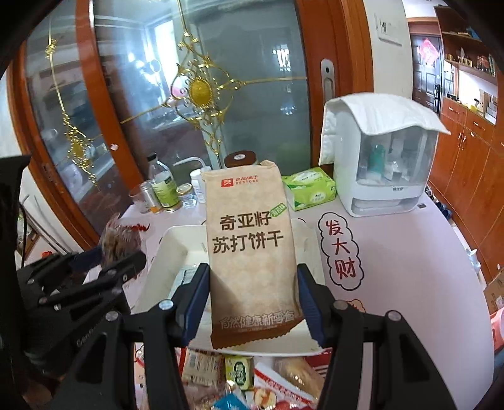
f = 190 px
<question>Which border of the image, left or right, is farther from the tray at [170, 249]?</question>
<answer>right</answer>
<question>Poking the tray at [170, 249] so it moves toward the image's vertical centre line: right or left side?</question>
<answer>left</answer>
